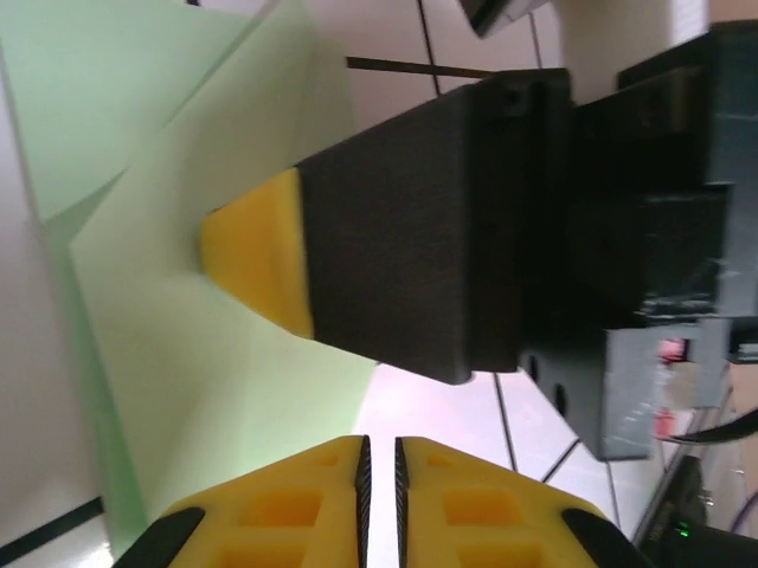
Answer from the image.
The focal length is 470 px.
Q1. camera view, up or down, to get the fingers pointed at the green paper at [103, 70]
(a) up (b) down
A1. a

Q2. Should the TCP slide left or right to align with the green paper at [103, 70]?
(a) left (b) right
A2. a

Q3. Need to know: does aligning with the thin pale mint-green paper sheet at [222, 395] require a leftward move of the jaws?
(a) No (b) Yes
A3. b

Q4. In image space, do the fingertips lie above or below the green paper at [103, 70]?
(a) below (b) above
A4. a

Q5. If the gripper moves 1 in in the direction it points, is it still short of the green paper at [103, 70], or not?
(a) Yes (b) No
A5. a

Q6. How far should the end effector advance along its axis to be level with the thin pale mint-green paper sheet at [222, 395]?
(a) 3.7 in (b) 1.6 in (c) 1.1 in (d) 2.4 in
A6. c

